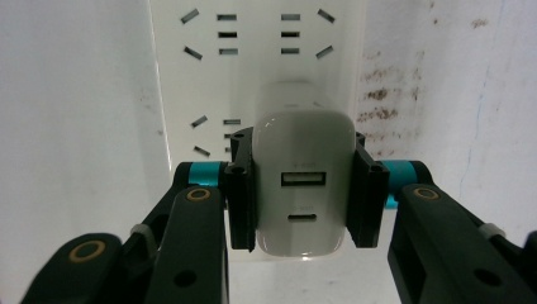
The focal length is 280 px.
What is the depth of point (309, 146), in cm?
8.4
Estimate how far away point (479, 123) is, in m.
0.16
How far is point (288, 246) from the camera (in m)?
0.10
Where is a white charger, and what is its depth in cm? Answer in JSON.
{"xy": [304, 138], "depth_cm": 8.4}
